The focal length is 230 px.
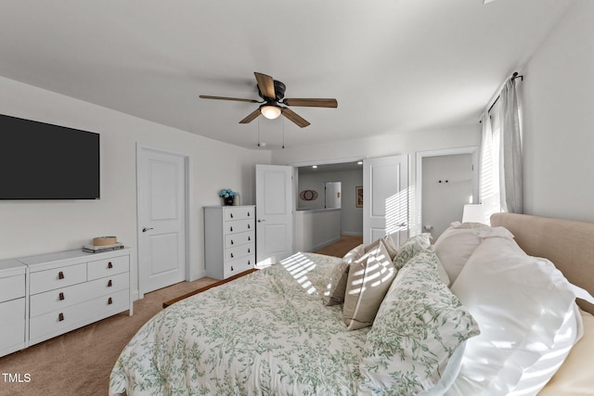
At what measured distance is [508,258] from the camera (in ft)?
3.24

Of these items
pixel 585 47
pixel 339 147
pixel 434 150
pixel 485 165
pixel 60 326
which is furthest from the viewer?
pixel 339 147

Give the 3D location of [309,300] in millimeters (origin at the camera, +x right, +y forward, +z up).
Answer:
(88, 1625, -727)

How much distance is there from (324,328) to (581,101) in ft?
5.90

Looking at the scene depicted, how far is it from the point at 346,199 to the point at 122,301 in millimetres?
6577

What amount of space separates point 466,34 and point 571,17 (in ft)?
1.57

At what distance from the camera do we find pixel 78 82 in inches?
85.4

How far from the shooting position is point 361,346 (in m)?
1.10

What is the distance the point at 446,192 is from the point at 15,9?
5.90 metres

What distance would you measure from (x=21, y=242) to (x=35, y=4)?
2.14 meters

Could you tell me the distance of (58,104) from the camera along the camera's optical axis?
7.98 ft

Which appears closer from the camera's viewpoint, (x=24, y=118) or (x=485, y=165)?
(x=24, y=118)

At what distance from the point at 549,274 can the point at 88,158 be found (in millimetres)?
3730

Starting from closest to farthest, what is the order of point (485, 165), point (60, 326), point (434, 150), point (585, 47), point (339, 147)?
point (585, 47), point (60, 326), point (485, 165), point (434, 150), point (339, 147)

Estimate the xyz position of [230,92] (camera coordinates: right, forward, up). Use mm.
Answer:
(-664, 2307, 1059)

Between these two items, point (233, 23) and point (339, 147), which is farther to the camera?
point (339, 147)

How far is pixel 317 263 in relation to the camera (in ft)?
7.80

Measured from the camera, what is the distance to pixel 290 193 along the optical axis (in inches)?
187

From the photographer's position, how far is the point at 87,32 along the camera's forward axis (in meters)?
1.52

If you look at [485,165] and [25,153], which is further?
[485,165]

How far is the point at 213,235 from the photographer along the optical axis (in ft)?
12.9

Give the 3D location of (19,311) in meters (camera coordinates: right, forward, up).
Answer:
(-2.33, 1.93, -0.95)

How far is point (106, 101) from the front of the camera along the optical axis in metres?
2.60
